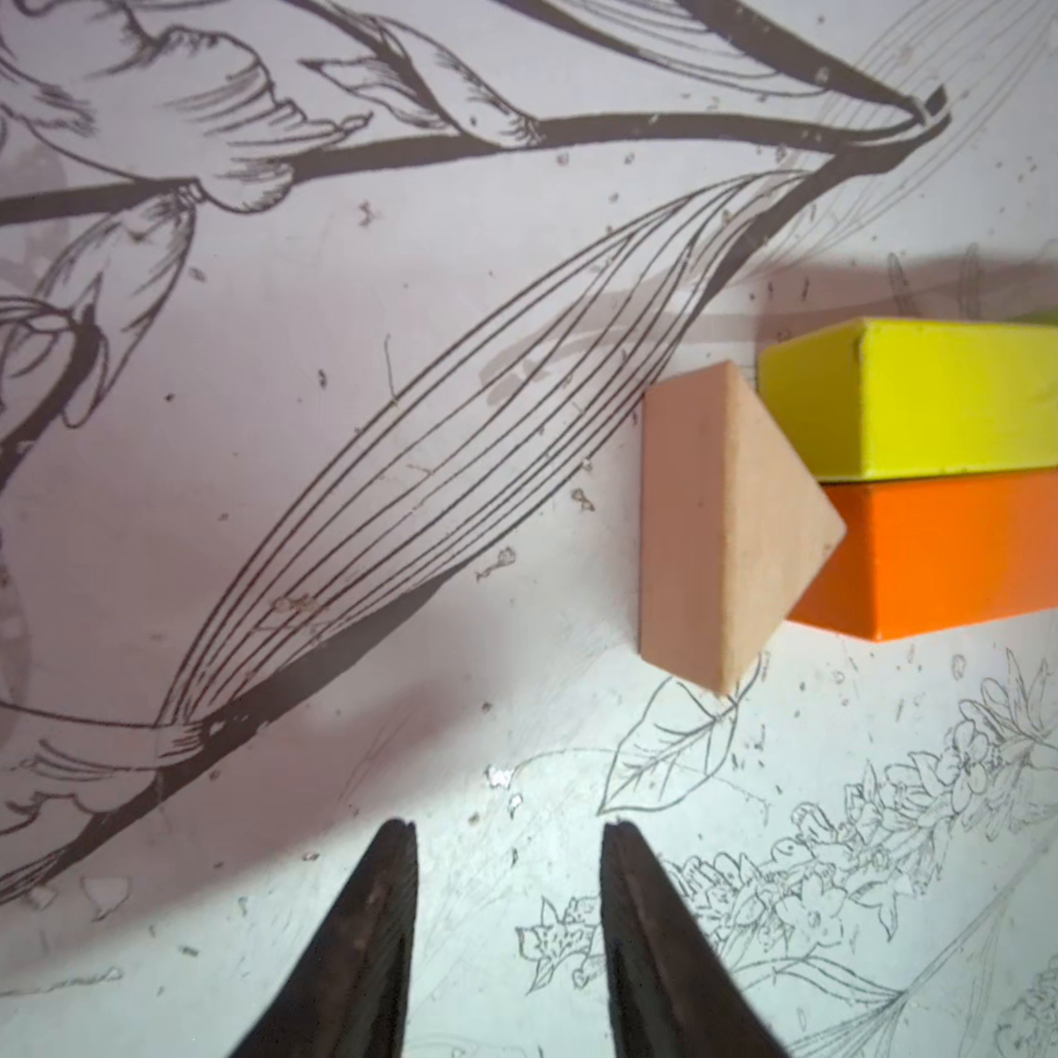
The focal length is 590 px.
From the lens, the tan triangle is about 0.108 meters away.
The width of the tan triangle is 0.039 meters.
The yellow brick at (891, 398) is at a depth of 0.118 meters.
